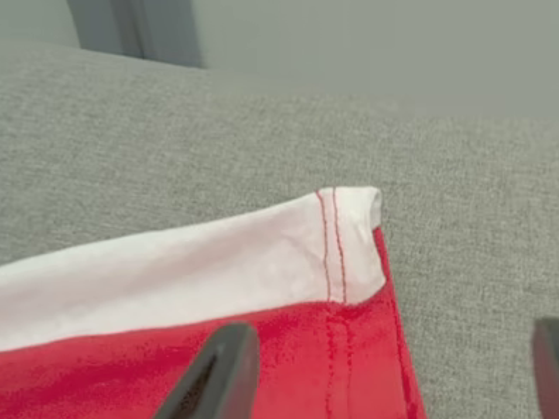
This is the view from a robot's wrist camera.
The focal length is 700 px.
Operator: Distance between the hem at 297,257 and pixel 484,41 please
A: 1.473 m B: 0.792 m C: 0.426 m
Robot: C
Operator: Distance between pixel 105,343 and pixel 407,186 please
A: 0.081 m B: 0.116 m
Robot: B
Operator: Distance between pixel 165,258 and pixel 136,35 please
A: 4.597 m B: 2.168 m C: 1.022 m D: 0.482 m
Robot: D
